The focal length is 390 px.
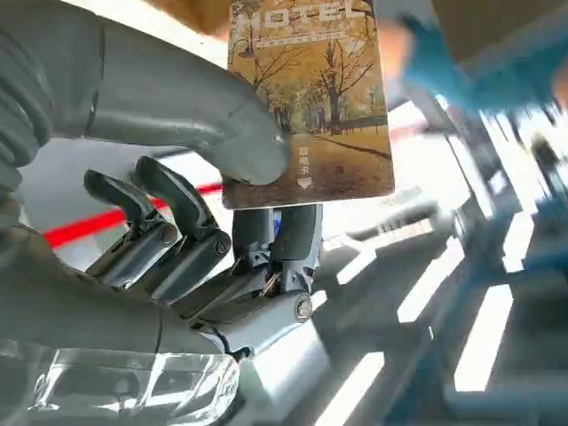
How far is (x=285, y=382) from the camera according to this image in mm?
3779

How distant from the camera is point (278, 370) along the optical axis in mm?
3751

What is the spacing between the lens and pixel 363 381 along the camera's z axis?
3.358 metres

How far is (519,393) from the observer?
2.268 meters

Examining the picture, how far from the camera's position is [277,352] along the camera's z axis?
12.555 feet

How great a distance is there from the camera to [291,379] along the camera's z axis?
12.617 feet

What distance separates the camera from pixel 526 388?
2.240 m

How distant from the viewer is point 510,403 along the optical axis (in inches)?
91.08
